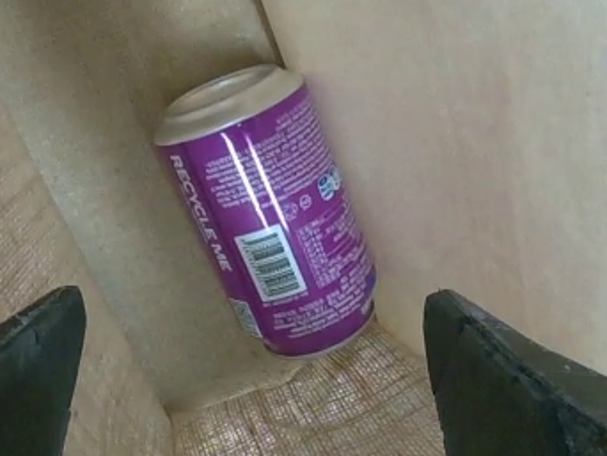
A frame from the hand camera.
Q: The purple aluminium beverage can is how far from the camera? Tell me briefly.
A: The purple aluminium beverage can is at a depth of 255 mm.
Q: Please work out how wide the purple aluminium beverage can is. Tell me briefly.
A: The real width of the purple aluminium beverage can is roughly 60 mm.
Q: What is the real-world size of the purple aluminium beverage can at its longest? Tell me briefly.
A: The span of the purple aluminium beverage can along its longest direction is 121 mm.
